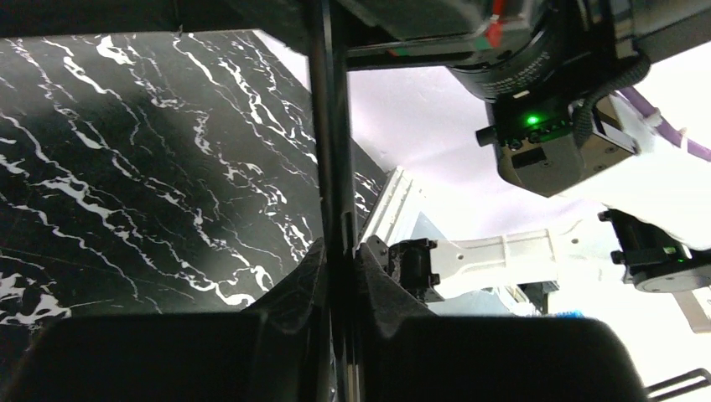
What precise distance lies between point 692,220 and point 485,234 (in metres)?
0.52

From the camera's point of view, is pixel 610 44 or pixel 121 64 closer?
pixel 610 44

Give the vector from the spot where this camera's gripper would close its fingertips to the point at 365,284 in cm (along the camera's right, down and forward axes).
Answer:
(0.7, 0.3, -5.4)

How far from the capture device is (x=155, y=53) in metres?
0.48

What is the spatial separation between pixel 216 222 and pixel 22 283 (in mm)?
188

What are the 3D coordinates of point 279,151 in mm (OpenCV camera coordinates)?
(-106, -82, 557)

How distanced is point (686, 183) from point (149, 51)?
0.58 meters

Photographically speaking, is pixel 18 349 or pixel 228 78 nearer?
pixel 18 349

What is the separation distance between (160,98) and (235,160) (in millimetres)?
119

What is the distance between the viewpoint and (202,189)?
0.45m

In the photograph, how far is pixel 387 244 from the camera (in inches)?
25.30

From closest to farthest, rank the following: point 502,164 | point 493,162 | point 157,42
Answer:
point 502,164 < point 157,42 < point 493,162

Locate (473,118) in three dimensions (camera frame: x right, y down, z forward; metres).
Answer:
(0.211, -0.146, 0.613)

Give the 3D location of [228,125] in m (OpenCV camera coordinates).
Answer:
(-0.170, -0.112, 0.511)

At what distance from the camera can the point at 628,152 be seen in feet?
0.67

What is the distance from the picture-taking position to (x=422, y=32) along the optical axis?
8.5 centimetres

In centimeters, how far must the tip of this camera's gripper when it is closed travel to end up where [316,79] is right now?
7.9

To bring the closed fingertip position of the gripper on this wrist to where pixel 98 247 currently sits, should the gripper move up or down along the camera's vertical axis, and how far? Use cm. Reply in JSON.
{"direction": "down", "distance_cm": 2.5}

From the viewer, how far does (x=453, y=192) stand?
2.414 feet

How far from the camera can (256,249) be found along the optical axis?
1.537 ft

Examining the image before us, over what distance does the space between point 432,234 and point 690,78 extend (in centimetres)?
45.1

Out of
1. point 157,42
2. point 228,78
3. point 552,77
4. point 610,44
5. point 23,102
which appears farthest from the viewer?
point 228,78

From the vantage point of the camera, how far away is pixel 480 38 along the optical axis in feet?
0.28

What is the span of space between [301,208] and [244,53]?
0.27 meters

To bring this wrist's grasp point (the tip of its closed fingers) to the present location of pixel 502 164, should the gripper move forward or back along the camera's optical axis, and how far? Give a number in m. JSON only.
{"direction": "forward", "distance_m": 0.062}

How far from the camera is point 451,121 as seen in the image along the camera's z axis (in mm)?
630

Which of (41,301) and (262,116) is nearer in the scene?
(41,301)
